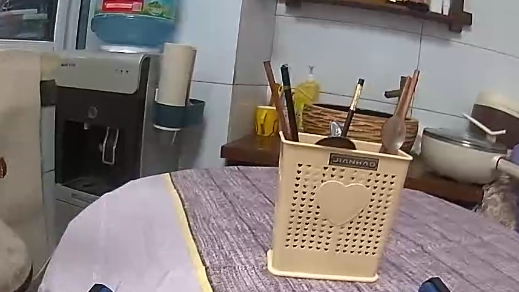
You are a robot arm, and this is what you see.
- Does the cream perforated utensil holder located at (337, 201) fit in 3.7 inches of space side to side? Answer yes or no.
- no
